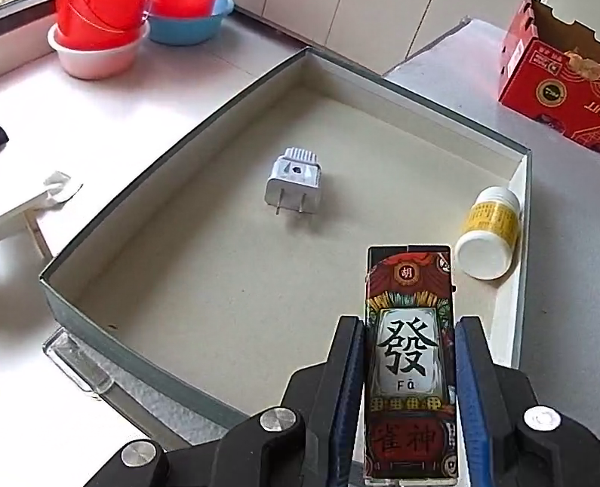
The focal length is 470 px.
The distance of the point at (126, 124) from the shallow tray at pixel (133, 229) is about 39.9 inches.
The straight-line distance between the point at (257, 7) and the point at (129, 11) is 22.3 inches.
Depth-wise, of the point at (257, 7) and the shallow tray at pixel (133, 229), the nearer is the shallow tray at pixel (133, 229).
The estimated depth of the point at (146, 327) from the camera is 8.2 inches.
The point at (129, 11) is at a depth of 44.4 inches.
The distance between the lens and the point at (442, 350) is 4.4 inches.
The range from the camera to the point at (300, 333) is 8.8 inches.
